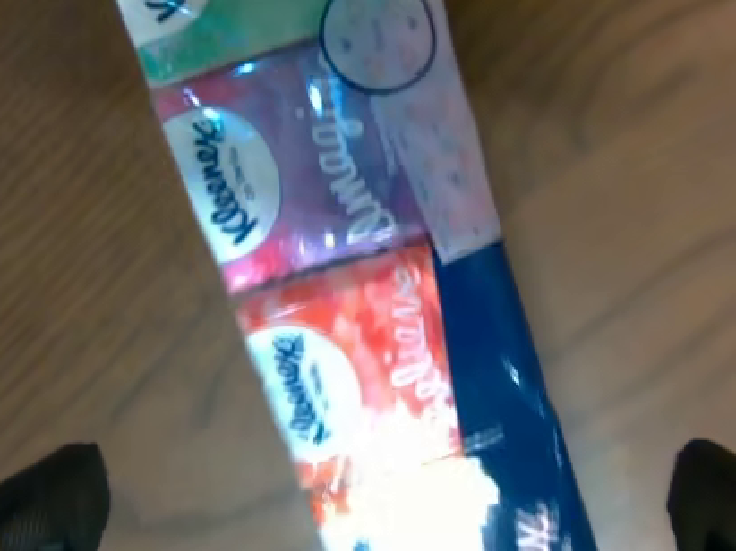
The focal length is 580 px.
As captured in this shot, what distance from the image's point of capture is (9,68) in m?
0.192

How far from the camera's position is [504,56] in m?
0.184

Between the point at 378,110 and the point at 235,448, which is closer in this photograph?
the point at 378,110

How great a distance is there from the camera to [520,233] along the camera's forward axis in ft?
0.636

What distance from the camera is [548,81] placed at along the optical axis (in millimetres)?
185

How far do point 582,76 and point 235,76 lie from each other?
113mm

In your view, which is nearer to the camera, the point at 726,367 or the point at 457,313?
the point at 457,313

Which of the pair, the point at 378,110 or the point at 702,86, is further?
the point at 702,86

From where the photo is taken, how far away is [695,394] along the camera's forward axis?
0.663 ft

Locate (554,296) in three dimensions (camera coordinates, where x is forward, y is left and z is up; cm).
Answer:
(19.7, -6.4, -0.7)

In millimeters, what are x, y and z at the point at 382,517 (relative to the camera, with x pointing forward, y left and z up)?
(149, -4, -62)

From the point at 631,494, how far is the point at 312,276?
154 millimetres

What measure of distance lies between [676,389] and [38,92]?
0.239m

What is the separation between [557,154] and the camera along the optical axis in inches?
7.44

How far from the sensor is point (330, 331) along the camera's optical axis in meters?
0.140

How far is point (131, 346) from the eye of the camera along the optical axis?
20.6 cm

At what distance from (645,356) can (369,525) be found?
0.115m

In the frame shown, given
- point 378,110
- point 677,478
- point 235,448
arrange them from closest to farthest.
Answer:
point 677,478 → point 378,110 → point 235,448

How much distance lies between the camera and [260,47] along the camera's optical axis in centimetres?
13.2

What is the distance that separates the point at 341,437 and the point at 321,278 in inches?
1.59

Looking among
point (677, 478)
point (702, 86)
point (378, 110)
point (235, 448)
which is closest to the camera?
point (677, 478)

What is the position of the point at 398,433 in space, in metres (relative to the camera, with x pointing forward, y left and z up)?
(0.144, -0.008, -0.039)

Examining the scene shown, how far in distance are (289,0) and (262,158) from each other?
0.035m
